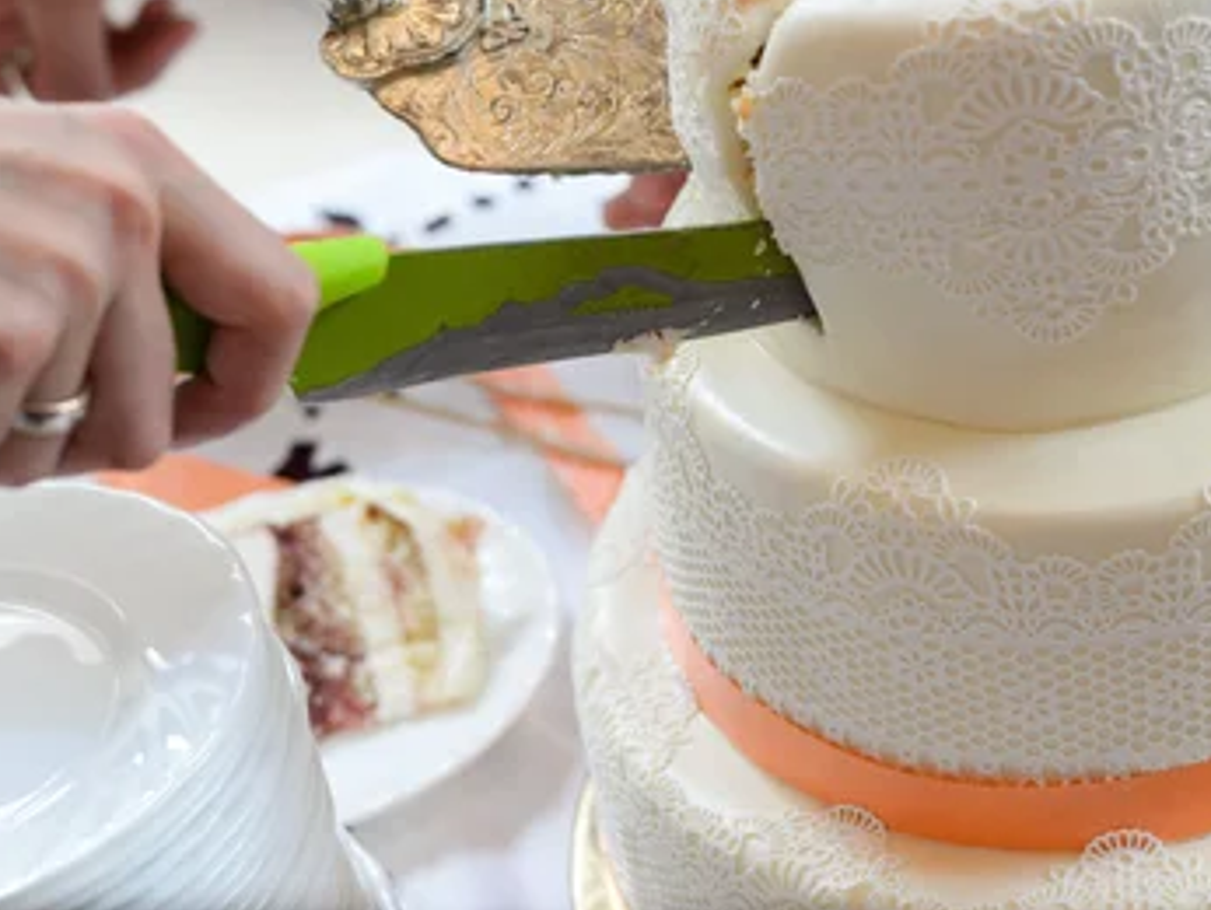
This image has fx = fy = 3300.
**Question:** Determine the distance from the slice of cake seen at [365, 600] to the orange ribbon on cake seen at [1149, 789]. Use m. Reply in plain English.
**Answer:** Taking depth into account, the slice of cake seen at [365, 600] and the orange ribbon on cake seen at [1149, 789] are 0.323 m apart.

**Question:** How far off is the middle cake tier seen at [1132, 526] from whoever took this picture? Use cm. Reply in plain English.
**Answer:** From the lens, the middle cake tier seen at [1132, 526] is about 85.6 cm away.

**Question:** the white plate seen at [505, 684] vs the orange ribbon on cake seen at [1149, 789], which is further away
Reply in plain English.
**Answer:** From the camera's viewpoint, the farther of the white plate seen at [505, 684] and the orange ribbon on cake seen at [1149, 789] is the white plate.

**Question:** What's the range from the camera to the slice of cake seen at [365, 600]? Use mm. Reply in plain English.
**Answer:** The camera is separated from the slice of cake seen at [365, 600] by 1108 mm.

